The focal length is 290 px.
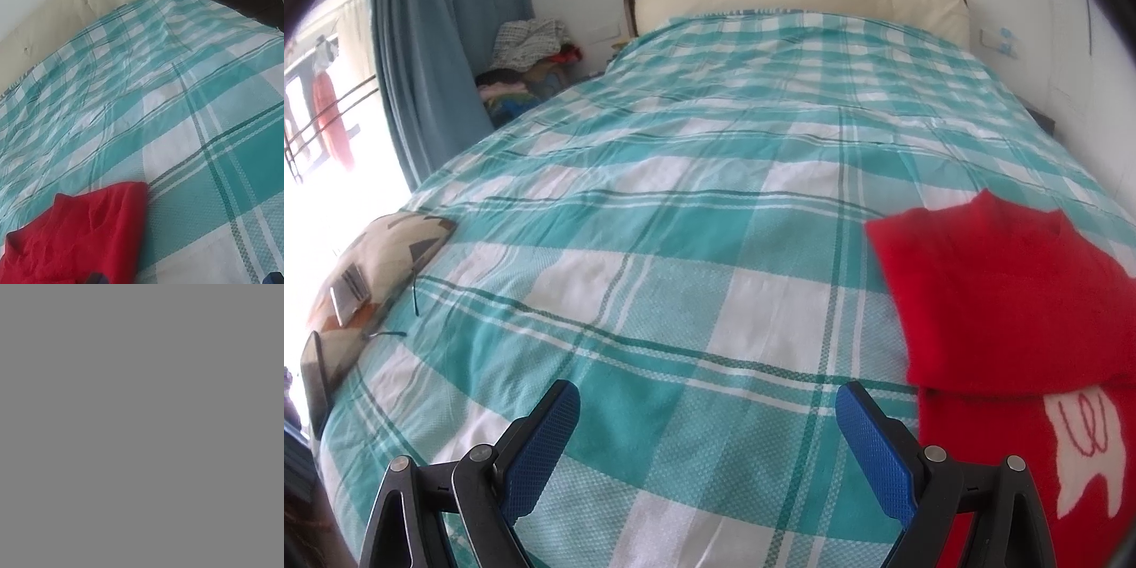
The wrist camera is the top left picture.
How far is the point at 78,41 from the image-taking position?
1366 millimetres

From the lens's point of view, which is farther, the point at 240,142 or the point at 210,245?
the point at 240,142

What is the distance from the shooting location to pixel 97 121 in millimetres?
619

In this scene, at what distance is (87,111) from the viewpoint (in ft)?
2.46

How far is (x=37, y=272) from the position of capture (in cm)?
31.6

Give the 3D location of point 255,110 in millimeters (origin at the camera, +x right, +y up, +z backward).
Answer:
(112, 34, -275)

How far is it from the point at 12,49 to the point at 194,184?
5.273ft

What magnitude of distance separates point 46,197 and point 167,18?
0.89 meters

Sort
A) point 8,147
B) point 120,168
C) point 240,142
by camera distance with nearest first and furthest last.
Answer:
1. point 240,142
2. point 120,168
3. point 8,147

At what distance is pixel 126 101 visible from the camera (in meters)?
0.58

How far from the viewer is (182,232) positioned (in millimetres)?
234

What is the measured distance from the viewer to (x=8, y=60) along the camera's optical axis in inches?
60.34

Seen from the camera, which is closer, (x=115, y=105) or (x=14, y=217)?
(x=14, y=217)

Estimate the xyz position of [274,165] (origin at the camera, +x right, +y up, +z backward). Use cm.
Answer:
(10.5, -1.6, -21.4)

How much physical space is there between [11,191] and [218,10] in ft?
2.85

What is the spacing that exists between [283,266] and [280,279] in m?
0.08

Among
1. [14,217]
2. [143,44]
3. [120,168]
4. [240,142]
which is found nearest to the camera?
[240,142]

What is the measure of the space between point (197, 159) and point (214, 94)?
0.11 meters

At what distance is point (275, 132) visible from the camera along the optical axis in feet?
0.77

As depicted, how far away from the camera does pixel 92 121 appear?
2.130ft

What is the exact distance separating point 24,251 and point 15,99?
1257 mm

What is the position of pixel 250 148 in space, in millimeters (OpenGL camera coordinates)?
(95, -4, -243)

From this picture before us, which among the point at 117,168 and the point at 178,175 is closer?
the point at 178,175
